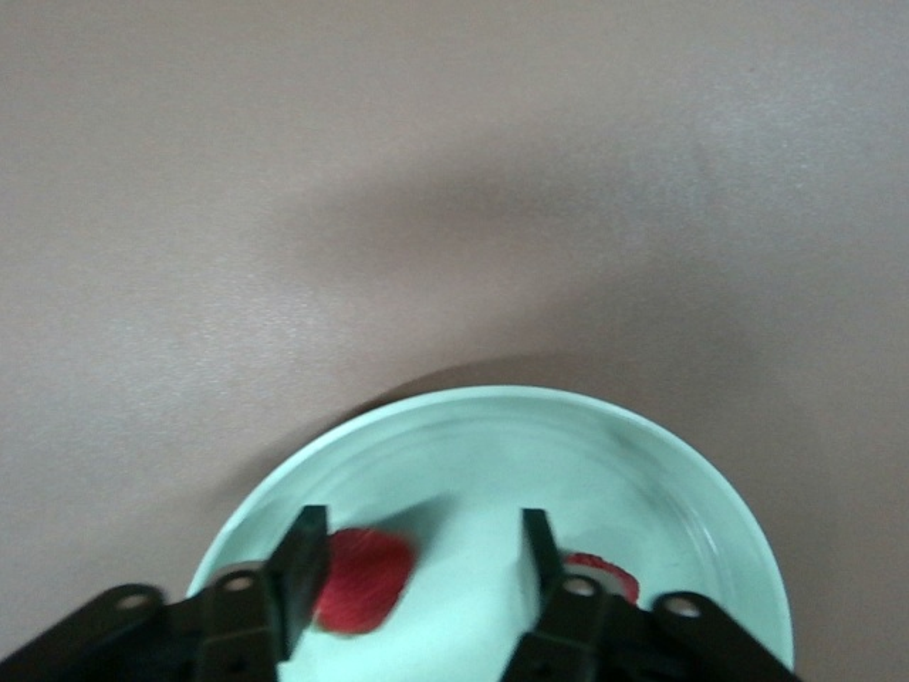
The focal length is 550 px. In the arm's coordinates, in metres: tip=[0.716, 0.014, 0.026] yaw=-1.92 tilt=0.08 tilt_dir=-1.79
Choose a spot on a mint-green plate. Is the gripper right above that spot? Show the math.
Mint-green plate: at (443, 468)
Spot straight below the gripper: (423, 524)
Offset right in the picture ≈ 0.007 m
Offset up in the picture ≈ 0.021 m
Picture right, in the arm's axes = (cos(yaw), sin(yaw)) = (cos(-1.92), sin(-1.92)) = (-0.342, -0.940)
Picture up, in the arm's axes = (-sin(yaw), cos(yaw)) = (0.940, -0.342)
Move = offset right × picture right + offset up × picture up = 0.007 × (-0.342, -0.940) + 0.021 × (0.940, -0.342) = (0.017, -0.014) m
Target = tip + move = (0.716, 0.014) + (0.017, -0.014) = (0.733, 0.000) m
Length of the move = √(0.017² + (-0.014)²) = 0.022 m
Lined up (within 0.02 m)? 0.022 ≥ 0.02, so no
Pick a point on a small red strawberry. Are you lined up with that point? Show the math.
Small red strawberry: at (371, 564)
Spot straight below the gripper: (423, 524)
Offset right in the picture ≈ -0.016 m
Offset up in the picture ≈ -0.003 m
Picture right, in the arm's axes = (cos(yaw), sin(yaw)) = (cos(-1.92), sin(-1.92)) = (-0.342, -0.940)
Picture up, in the arm's axes = (-sin(yaw), cos(yaw)) = (0.940, -0.342)
Move = offset right × picture right + offset up × picture up = -0.016 × (-0.342, -0.940) + (-0.003) × (0.940, -0.342) = (0.003, 0.016) m
Target = tip + move = (0.716, 0.014) + (0.003, 0.016) = (0.719, 0.030) m
Length of the move = √(0.003² + 0.016²) = 0.016 m
Lined up (within 0.02 m)? 0.016 < 0.02, so yes
